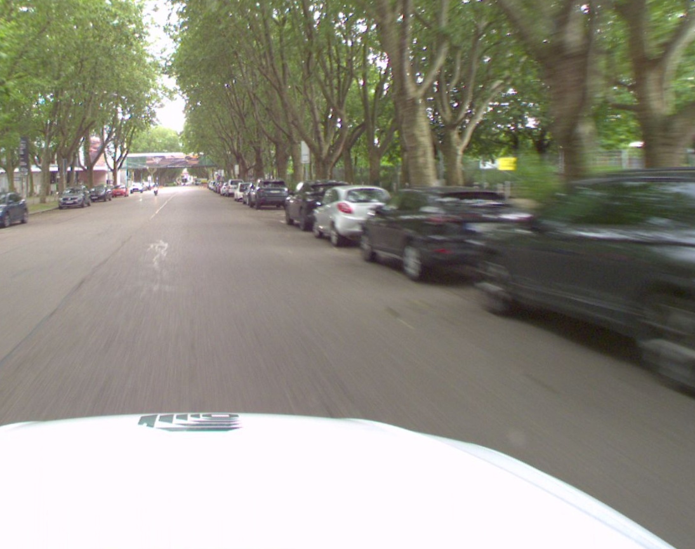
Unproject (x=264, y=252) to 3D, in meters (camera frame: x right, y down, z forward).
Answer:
(-1.95, -0.48, 14.19)

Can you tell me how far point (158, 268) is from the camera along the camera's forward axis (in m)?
10.8

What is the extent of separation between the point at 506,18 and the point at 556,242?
686 centimetres

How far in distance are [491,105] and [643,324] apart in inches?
1485

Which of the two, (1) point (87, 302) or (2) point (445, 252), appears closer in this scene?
(1) point (87, 302)

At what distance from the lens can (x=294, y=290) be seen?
358 inches

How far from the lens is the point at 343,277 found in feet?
35.0

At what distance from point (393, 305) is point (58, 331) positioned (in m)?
4.21

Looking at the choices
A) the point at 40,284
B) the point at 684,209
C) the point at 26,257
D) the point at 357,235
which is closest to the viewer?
the point at 684,209

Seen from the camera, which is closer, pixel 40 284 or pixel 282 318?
pixel 282 318

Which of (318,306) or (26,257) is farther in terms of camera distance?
(26,257)

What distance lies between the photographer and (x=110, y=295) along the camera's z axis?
26.6 feet

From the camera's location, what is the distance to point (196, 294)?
8440mm

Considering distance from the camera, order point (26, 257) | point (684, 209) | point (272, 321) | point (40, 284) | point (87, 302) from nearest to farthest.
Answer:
point (684, 209), point (272, 321), point (87, 302), point (40, 284), point (26, 257)

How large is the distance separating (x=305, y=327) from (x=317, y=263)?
5690 millimetres

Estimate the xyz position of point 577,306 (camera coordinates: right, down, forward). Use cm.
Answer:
(195, 23, 646)

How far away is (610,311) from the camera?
6082 millimetres

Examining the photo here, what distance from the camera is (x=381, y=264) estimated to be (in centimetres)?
1259

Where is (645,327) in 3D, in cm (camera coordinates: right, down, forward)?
(220, 35, 576)

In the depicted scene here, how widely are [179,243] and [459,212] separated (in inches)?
314

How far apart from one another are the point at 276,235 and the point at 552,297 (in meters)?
12.4

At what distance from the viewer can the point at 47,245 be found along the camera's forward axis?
14.4m

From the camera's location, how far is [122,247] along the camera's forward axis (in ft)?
46.1
